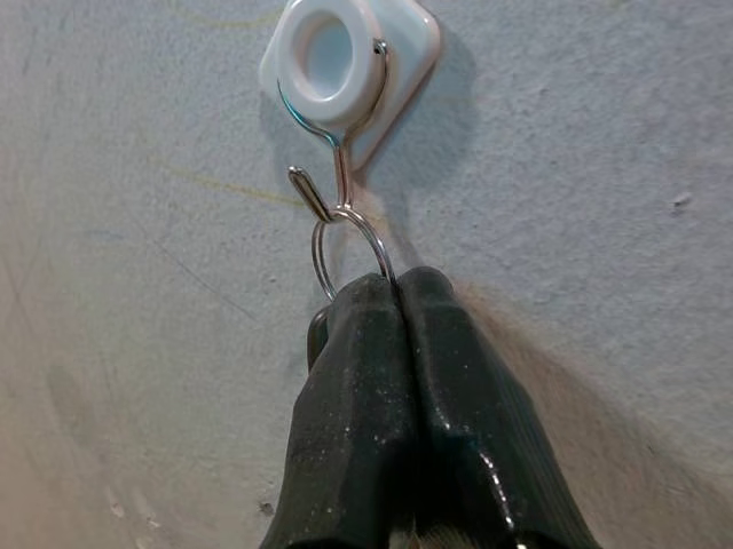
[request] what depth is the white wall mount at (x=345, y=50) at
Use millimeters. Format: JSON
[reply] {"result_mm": 114}
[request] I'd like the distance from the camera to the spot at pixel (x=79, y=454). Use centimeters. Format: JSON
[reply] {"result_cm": 32.0}
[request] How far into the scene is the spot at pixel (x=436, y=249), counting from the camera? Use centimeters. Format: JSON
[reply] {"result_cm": 12.1}
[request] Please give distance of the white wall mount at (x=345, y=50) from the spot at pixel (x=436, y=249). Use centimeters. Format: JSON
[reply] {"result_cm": 5.5}
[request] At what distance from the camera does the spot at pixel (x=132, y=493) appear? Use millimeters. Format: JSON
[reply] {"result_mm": 282}
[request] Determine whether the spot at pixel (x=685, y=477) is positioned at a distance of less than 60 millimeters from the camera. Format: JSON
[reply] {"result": false}
